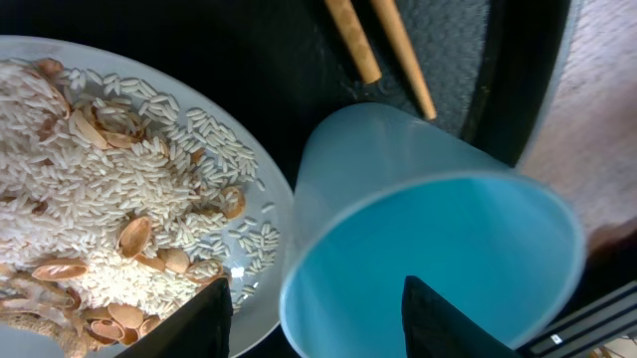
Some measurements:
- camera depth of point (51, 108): 4.7 inches.
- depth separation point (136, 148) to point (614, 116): 1.4 inches.
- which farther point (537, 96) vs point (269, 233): Point (269, 233).
